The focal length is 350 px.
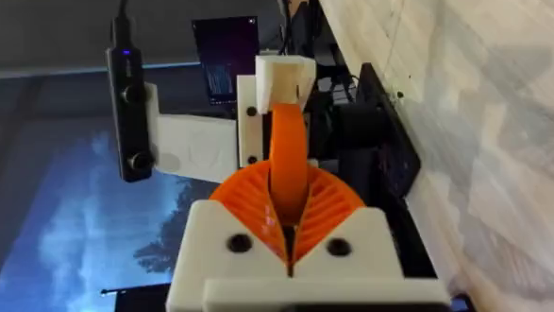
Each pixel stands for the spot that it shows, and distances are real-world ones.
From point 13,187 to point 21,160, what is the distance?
0.252 metres

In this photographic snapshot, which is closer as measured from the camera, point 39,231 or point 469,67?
point 469,67

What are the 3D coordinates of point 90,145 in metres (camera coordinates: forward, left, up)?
(2.903, 1.561, 0.091)

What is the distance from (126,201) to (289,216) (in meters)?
2.739

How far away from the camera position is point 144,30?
125.45 inches

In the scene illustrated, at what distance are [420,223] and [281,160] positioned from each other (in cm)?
28.1

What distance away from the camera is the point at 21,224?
8.107 feet

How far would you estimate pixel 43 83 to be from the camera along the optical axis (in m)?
3.294

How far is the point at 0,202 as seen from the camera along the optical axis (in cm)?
255.9

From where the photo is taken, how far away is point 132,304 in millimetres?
1750

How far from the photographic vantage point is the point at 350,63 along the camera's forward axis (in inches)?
23.30

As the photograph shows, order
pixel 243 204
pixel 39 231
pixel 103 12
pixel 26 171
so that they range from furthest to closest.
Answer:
1. pixel 103 12
2. pixel 26 171
3. pixel 39 231
4. pixel 243 204

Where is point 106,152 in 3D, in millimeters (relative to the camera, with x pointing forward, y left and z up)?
(2877, 1414, 28)

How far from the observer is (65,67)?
11.001 feet

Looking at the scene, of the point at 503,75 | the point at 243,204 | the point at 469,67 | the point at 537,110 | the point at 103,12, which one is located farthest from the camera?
the point at 103,12

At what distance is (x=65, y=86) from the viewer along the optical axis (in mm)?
3292

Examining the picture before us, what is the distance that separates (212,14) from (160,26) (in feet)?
1.623

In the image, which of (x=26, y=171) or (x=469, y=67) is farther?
(x=26, y=171)

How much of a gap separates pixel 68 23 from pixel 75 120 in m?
0.854

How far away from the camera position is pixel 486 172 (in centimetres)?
27.8

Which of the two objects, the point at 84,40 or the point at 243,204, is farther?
the point at 84,40

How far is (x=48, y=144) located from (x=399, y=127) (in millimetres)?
3192

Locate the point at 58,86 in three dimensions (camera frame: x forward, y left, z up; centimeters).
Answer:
(328.6, 207.5, 66.0)
